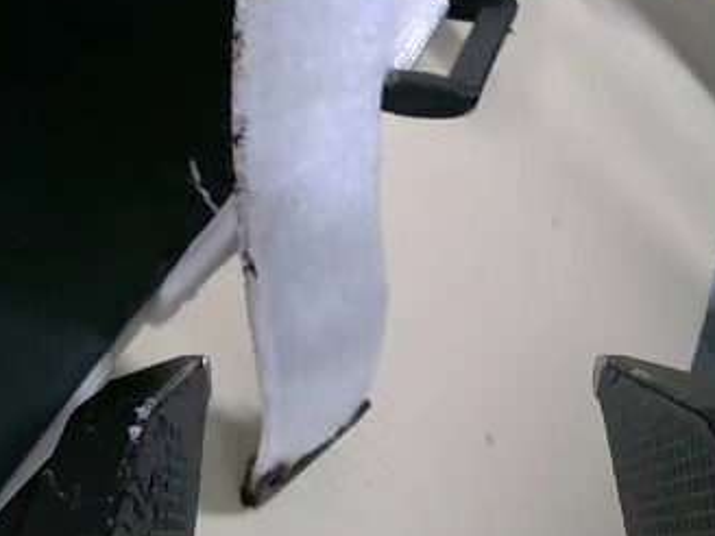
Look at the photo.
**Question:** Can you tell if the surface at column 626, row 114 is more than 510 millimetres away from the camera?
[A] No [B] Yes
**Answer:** [A] No

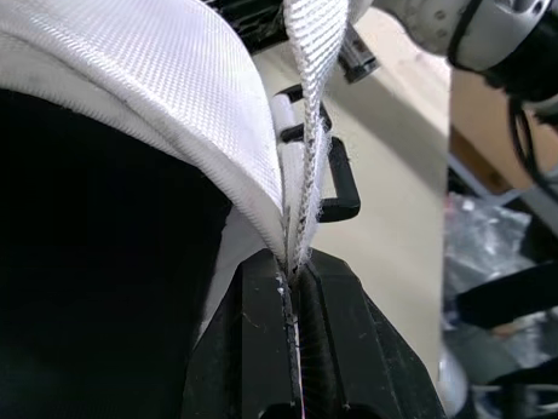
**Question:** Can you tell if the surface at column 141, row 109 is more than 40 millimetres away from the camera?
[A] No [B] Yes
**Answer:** [B] Yes

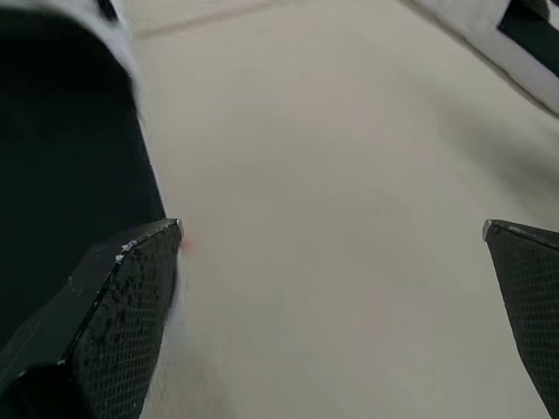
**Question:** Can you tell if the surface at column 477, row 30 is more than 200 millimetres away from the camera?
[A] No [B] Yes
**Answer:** [B] Yes

